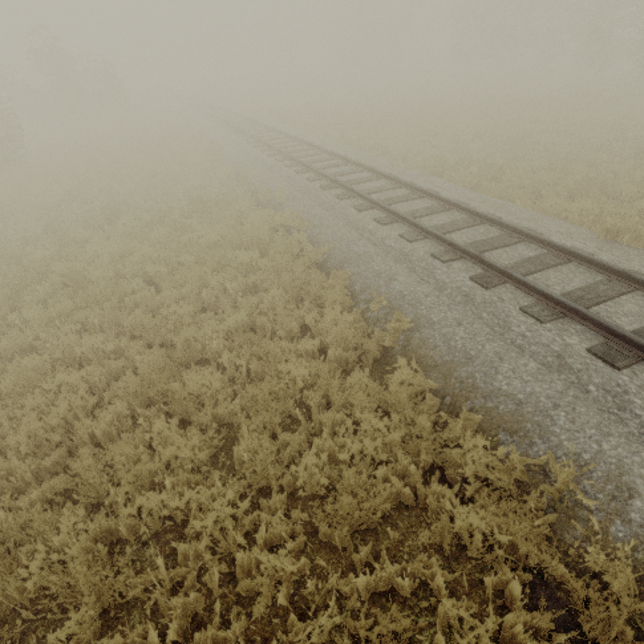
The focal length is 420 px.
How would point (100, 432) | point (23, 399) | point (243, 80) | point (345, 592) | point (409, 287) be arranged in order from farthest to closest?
point (243, 80)
point (409, 287)
point (23, 399)
point (100, 432)
point (345, 592)

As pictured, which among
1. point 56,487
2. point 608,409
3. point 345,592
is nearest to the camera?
point 345,592

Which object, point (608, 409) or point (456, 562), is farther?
point (608, 409)

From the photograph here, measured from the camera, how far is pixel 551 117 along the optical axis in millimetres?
21525

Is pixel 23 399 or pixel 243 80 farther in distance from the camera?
pixel 243 80

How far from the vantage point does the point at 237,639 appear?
3911 millimetres

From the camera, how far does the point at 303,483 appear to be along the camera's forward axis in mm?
4834

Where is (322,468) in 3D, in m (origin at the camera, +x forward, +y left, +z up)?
(5.14, -0.01, -1.75)

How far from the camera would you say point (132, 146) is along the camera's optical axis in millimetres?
24268

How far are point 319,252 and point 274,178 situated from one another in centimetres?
707

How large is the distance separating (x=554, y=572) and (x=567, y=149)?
1656 centimetres

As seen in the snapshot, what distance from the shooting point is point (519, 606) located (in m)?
3.66

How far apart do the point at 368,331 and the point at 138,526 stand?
14.5ft

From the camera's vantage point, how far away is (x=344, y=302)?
26.3ft

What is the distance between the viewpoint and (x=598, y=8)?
31.2 metres

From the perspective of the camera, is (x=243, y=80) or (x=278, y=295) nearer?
(x=278, y=295)

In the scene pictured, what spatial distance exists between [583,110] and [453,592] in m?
26.2

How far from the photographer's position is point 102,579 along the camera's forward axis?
4130 mm

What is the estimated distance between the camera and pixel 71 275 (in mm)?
9541

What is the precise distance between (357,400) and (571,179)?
37.5 feet

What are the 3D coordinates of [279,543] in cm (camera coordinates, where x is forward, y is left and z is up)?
(460, 45, -236)
